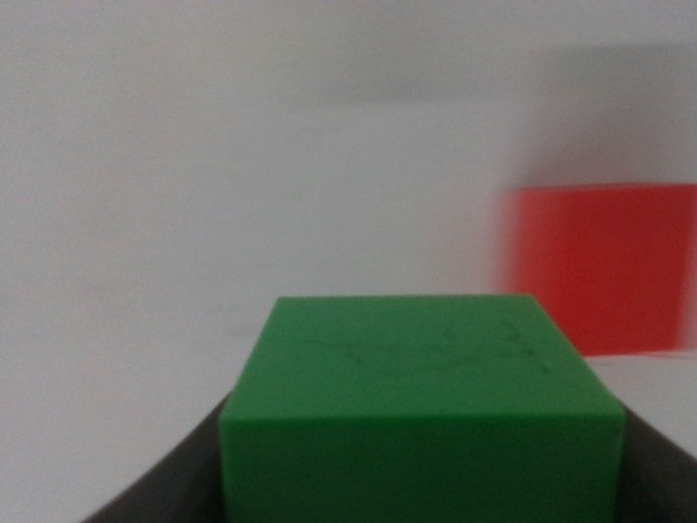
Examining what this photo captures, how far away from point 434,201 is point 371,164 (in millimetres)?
26

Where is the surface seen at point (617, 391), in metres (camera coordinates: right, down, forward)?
(0.102, 0.049, 0.242)

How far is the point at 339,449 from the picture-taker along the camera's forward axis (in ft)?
0.305

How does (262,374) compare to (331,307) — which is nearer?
(262,374)

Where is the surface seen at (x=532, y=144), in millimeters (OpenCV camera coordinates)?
(65, -41, 228)

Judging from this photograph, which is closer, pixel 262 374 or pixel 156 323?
pixel 262 374

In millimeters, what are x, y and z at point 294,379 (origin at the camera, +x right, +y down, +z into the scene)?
(-9, 19, 104)

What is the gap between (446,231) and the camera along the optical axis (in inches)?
9.17

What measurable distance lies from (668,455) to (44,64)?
0.721 ft

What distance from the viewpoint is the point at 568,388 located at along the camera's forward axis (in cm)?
10.0

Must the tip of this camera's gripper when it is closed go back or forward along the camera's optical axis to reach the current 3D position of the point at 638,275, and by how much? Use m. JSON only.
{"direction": "forward", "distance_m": 0.068}

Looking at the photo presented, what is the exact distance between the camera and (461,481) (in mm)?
94

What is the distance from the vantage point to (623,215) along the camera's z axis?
0.185 m

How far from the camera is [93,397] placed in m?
0.242

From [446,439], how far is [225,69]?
16.9 cm

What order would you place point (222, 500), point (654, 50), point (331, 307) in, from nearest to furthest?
point (222, 500)
point (331, 307)
point (654, 50)

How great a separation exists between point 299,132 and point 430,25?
5.7 cm

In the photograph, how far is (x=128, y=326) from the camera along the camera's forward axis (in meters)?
0.238

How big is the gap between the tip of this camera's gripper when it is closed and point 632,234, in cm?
10.3

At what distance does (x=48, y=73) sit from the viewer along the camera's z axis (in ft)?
0.741

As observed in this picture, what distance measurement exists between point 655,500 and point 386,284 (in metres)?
0.164

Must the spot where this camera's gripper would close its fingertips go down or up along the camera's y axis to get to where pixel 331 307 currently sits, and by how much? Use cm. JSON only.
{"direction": "up", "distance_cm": 1.9}

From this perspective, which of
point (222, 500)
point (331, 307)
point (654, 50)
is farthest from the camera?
point (654, 50)

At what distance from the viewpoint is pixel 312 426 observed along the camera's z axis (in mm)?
92

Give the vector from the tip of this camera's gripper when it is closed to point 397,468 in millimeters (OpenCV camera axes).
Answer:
(-6, 0, -24)

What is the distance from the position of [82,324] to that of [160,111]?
0.079m

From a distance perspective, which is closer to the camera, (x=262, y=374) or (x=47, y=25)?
(x=262, y=374)
